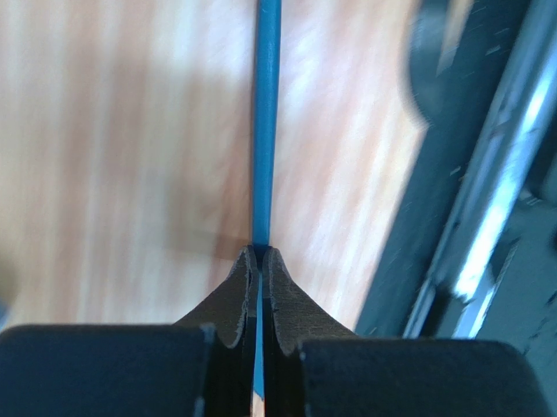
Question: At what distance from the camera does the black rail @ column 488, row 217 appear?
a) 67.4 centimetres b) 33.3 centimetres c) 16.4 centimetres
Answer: c

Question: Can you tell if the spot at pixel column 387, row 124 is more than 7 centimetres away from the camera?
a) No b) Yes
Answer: b

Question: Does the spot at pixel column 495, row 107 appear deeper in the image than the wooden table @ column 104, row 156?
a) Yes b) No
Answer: a

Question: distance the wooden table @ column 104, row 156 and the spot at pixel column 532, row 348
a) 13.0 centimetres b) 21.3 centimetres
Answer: b

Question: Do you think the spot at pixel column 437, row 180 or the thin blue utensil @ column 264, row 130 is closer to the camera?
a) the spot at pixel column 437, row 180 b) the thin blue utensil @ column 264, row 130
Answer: b

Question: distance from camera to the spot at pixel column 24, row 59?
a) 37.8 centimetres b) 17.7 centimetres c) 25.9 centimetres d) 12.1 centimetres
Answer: d

